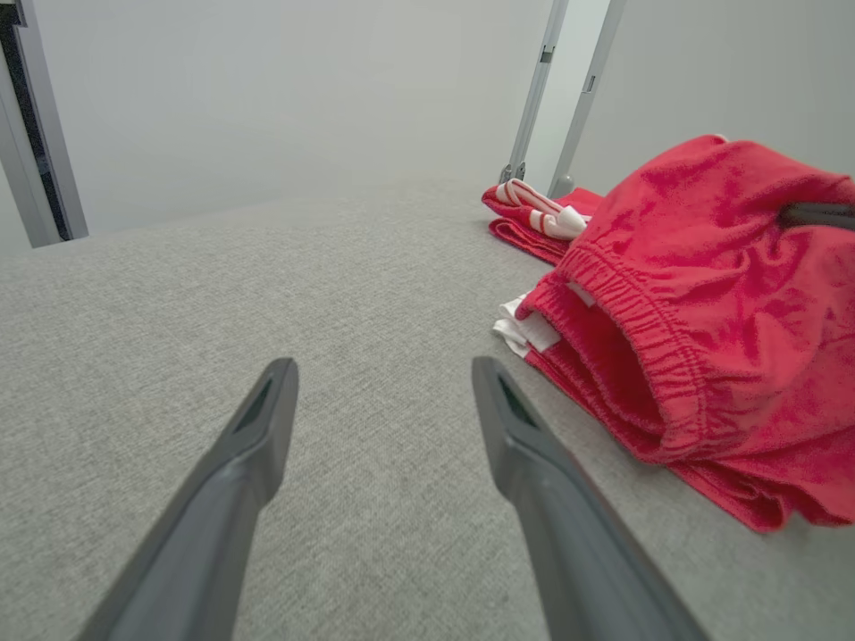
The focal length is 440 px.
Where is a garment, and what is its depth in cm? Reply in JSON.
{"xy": [716, 293], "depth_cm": 17.4}
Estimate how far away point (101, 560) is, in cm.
11.3
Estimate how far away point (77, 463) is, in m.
0.134
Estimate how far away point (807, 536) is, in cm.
16.7
